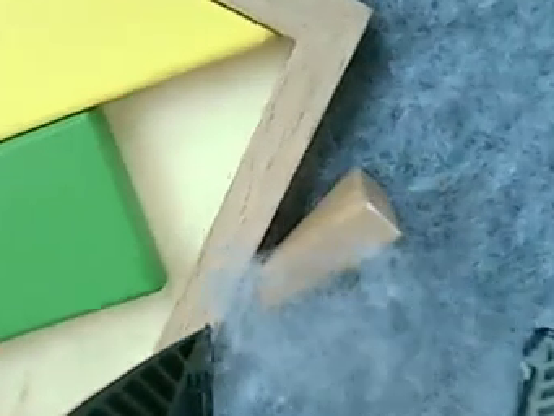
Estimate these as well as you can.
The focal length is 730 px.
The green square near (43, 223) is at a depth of 13.3cm.
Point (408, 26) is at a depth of 13.0cm.
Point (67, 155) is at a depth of 13.0cm.
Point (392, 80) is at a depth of 13.3cm.
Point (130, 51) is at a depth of 12.6cm.
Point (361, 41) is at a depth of 13.2cm.
